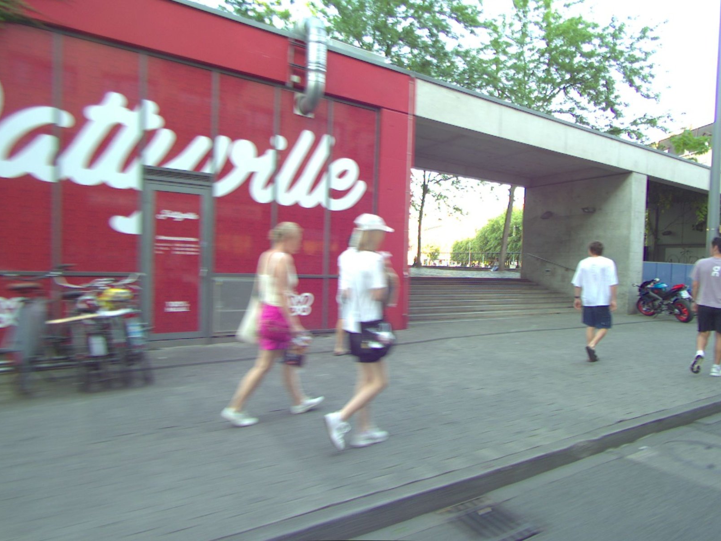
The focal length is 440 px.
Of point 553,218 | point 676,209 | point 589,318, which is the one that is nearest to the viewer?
point 589,318

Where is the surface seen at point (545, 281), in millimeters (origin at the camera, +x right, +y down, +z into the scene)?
(6619, 384, 15854)

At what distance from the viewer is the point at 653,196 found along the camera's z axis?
63.2 feet

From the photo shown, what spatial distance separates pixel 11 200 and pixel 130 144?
1.63 m

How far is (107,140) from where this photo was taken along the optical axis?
20.7 ft

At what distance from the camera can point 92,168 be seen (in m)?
6.24

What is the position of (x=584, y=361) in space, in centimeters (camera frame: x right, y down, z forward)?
(331, 129, 655)

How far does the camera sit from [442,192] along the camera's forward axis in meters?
32.8

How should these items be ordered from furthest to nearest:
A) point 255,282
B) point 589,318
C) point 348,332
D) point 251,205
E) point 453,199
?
point 453,199
point 251,205
point 589,318
point 255,282
point 348,332

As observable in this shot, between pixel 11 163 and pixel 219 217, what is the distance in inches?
106

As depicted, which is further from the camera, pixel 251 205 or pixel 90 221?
pixel 251 205

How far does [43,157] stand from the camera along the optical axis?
19.5 ft

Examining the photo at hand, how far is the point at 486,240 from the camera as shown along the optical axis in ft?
178

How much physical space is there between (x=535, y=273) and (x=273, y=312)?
14.4 m

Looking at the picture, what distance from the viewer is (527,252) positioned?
1651 cm

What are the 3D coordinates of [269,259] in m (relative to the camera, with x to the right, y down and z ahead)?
(-0.76, -0.08, 3.72)

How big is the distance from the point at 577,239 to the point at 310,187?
34.7ft

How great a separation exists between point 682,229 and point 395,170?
1791cm

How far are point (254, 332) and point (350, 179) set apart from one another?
5.32 m

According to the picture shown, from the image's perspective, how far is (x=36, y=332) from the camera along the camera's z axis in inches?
204

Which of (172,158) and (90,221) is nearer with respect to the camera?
(90,221)

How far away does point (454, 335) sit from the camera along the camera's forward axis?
8.10 m

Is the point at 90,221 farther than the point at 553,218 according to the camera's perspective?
No
